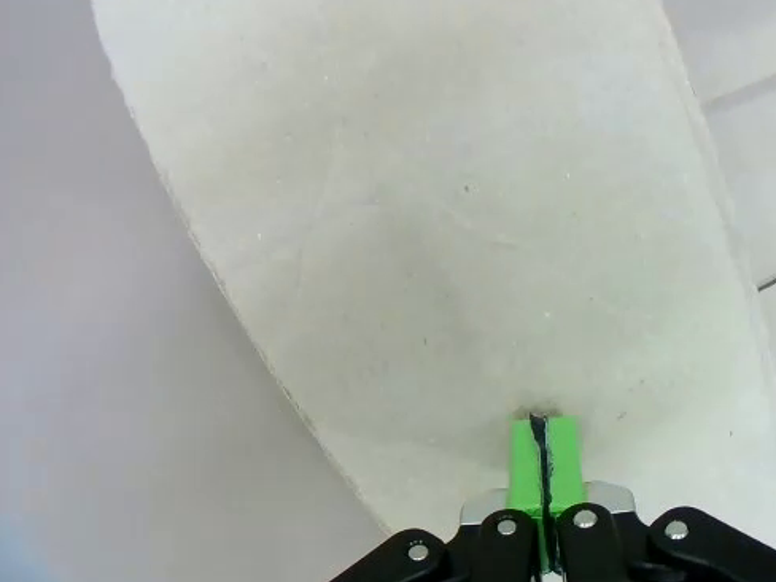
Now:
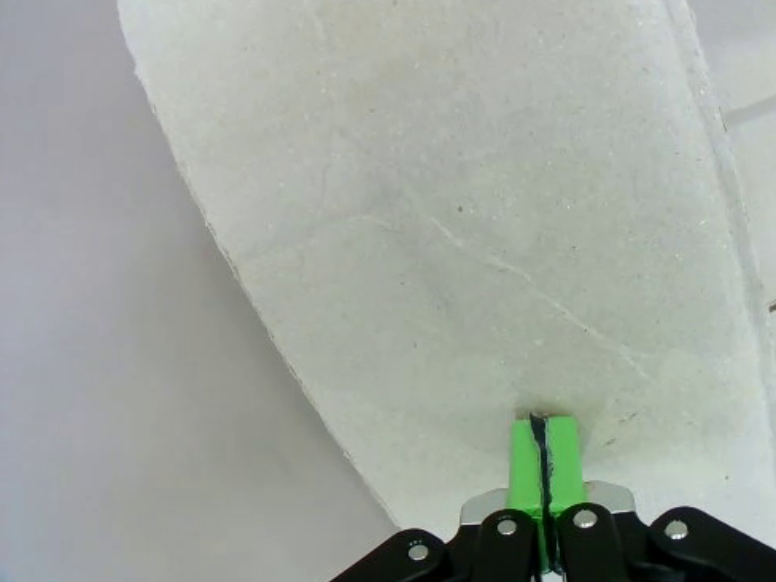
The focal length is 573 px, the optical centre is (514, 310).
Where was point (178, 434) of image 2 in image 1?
[209, 413]
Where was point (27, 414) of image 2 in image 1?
[63, 398]
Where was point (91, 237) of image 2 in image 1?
[131, 225]
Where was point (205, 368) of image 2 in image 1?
[237, 347]
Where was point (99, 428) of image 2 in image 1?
[133, 410]
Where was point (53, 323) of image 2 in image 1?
[91, 308]
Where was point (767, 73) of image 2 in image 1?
[751, 60]
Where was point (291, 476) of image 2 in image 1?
[317, 452]
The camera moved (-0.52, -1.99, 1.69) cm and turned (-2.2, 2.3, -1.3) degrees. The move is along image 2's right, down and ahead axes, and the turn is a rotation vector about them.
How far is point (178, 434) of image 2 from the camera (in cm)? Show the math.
Match in image 1: (209, 413)
Lens distortion: too large to triangulate
Depth by eye ≈ 23.1 cm
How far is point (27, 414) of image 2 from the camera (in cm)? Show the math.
Match in image 1: (63, 398)
Lens distortion: too large to triangulate
Depth by eye ≈ 21.4 cm
